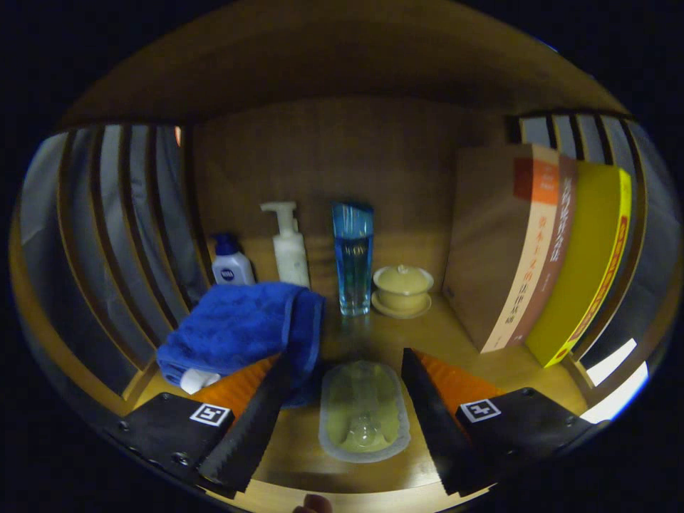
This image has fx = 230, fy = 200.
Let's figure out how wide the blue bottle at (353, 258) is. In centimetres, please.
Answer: Roughly 5.0 cm
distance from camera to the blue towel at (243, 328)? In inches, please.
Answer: Roughly 8.7 in
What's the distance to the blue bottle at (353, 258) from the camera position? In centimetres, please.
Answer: Roughly 31.0 cm
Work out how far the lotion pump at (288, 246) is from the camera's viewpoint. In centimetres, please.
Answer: Roughly 33.5 cm
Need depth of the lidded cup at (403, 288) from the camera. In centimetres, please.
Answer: Roughly 30.7 cm
